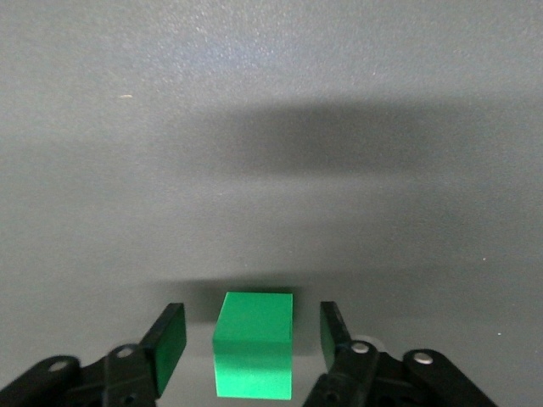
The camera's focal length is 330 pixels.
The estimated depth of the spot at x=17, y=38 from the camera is 13.4 centimetres.
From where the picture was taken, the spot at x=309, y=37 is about 12.6 centimetres away.
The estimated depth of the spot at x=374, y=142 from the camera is 13.8 centimetres.
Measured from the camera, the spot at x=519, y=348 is 16.5 centimetres away.
